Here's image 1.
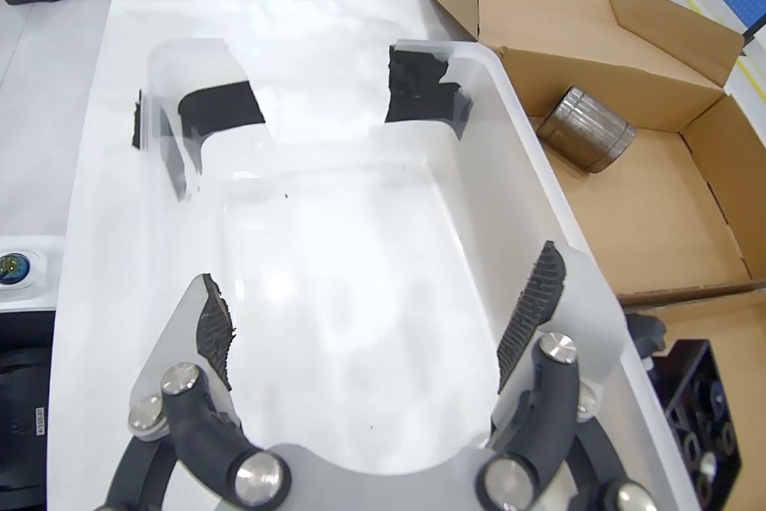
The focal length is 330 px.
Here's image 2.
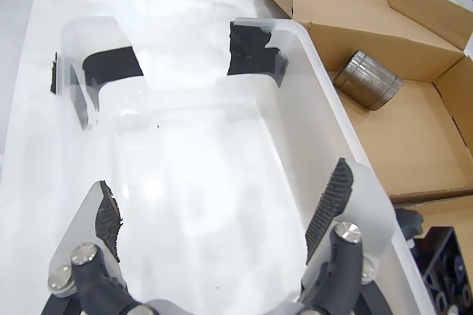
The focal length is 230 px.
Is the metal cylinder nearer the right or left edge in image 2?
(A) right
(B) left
A

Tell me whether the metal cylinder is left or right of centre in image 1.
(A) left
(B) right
B

